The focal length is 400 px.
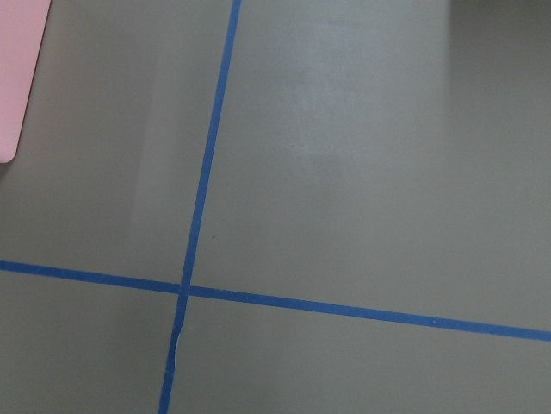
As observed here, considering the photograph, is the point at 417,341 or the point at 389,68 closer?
the point at 417,341

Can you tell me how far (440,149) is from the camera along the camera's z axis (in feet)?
1.44

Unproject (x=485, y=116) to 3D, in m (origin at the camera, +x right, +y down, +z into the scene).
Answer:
(0.236, -0.100, 0.448)

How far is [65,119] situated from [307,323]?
0.34 metres

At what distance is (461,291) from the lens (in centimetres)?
41.0

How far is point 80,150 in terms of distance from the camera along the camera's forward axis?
43.4cm

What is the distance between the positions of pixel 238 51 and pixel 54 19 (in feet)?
0.72

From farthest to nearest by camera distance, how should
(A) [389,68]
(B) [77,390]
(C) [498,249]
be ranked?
(A) [389,68]
(C) [498,249]
(B) [77,390]

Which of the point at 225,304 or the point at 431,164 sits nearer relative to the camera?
the point at 225,304

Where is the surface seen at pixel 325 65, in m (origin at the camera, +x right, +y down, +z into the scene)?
(0.056, -0.162, 0.458)

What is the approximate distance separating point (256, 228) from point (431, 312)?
0.654 feet

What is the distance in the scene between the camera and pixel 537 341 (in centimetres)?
40.2

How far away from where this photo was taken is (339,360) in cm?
39.6

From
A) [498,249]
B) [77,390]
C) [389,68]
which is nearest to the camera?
[77,390]

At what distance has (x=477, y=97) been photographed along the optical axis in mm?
453

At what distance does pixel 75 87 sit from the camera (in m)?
0.45

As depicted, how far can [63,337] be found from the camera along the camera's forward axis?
1.300 ft

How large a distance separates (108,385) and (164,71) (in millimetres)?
337

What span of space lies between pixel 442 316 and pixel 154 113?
0.38 meters

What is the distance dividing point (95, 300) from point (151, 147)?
170 mm

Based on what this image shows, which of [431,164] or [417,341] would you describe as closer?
[417,341]

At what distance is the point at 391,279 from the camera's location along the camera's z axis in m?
0.41

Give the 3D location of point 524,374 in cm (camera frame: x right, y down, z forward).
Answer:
(24.8, 16.9, 39.5)
